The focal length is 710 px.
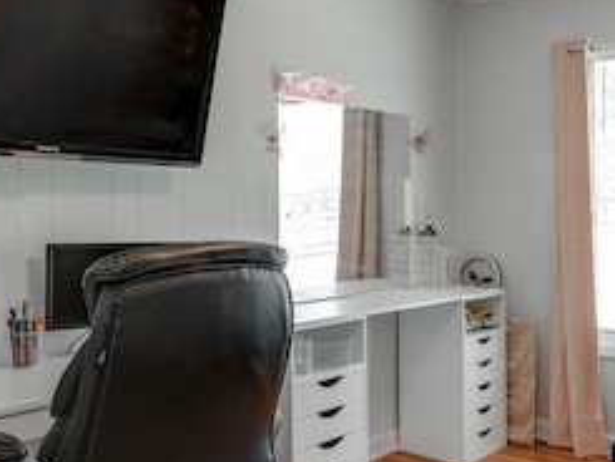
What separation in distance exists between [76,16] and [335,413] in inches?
65.9

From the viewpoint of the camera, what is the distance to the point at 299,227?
10.7 feet

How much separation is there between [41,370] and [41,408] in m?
0.38

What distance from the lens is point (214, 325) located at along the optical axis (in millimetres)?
1509

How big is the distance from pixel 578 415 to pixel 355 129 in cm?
185

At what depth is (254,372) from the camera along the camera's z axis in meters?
1.62

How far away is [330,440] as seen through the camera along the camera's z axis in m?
2.77

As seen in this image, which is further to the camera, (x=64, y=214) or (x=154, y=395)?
(x=64, y=214)

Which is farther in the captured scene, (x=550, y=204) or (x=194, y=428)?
(x=550, y=204)

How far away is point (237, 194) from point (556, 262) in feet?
5.74

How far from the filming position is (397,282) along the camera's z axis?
3715 millimetres

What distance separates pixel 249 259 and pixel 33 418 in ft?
2.46

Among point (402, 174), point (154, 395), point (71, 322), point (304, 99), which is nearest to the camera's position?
point (154, 395)

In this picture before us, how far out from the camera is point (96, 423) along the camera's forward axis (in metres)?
1.44

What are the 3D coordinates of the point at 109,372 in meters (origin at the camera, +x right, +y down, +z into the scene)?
(-0.37, 0.27, 1.41)

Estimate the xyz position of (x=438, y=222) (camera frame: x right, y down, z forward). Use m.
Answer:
(0.77, -0.05, 3.99)

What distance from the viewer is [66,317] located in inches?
94.7

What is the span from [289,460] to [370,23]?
7.08ft

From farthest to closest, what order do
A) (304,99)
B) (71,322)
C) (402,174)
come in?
(402,174) → (304,99) → (71,322)

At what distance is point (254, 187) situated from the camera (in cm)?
304

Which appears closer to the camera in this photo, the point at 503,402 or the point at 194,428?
the point at 194,428

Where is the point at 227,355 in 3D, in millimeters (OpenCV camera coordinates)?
(-160, 265, 1546)

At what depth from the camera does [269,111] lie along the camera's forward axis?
3.08 m
